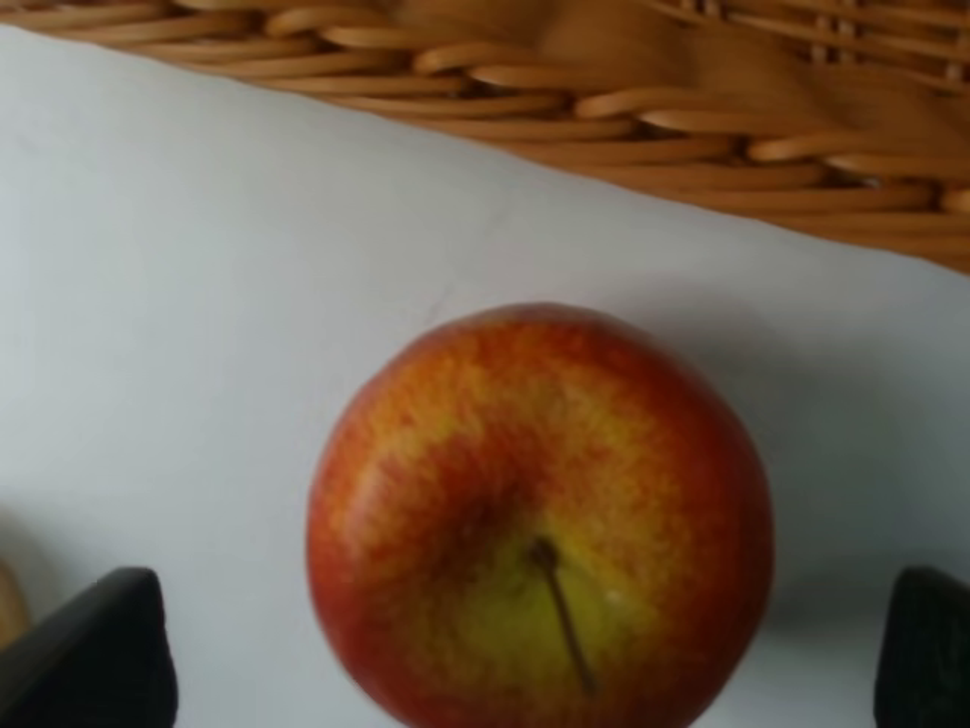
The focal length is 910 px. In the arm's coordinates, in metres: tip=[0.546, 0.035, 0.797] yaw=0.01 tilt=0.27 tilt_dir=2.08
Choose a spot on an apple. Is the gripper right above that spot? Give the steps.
Apple: at (538, 516)
Where the gripper would land: (529, 560)
Gap right in the image ~ 0.001 m
Gap up in the image ~ 0.006 m
Image right, in the arm's axes = (cos(yaw), sin(yaw)) = (cos(0.01), sin(0.01)) = (1.000, 0.010)
Image up, in the arm's axes = (-sin(yaw), cos(yaw)) = (-0.010, 1.000)
Move = gap right * image right + gap up * image up = 0.001 * (1.000, 0.010) + 0.006 * (-0.010, 1.000) = (0.001, 0.006) m
New position = tip + move = (0.546, 0.035) + (0.001, 0.006) = (0.547, 0.041) m
Length of the move = sqrt(0.001**2 + 0.006**2) = 0.006 m
Lined up (within 0.02 m)? 0.006 < 0.02, so yes
